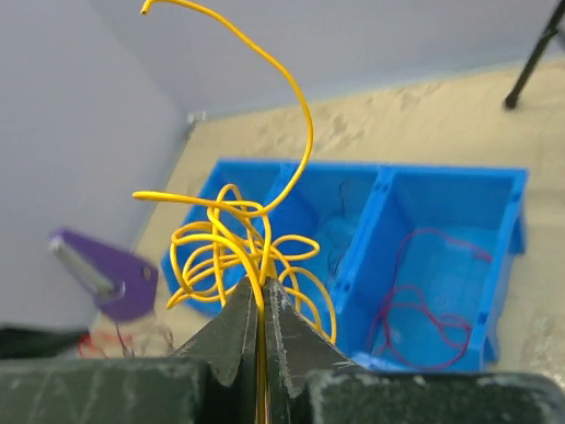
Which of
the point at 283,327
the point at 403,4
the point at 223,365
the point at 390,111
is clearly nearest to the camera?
the point at 223,365

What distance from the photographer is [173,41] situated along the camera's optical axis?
910mm

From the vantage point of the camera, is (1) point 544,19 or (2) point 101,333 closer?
(1) point 544,19

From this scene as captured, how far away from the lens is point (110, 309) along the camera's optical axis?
740 millimetres

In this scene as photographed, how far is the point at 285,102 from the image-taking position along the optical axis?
3.048 feet

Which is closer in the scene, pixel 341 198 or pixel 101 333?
pixel 341 198

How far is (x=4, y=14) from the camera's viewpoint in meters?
0.749

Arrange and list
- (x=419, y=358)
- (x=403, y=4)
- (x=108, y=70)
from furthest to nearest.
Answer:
(x=108, y=70)
(x=403, y=4)
(x=419, y=358)

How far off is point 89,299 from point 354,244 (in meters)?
0.624

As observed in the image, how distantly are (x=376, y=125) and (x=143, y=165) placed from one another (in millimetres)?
540

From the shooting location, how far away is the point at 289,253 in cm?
63.6

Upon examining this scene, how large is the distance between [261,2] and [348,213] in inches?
16.26

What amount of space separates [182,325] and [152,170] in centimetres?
44.7

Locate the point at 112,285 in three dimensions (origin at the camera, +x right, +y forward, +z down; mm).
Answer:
(-290, 715, 125)

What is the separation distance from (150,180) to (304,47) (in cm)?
46.2

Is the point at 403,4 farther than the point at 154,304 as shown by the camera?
No

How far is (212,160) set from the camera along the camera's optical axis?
0.932 metres

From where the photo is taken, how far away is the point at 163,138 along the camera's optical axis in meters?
1.050

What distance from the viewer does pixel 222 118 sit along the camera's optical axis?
39.68 inches

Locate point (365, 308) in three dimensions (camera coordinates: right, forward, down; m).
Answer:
(0.097, 0.506, 0.114)

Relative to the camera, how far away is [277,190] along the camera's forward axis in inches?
24.20

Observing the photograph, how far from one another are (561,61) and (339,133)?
0.344 m

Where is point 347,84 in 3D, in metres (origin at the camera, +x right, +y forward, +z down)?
(0.125, 0.850, -0.244)
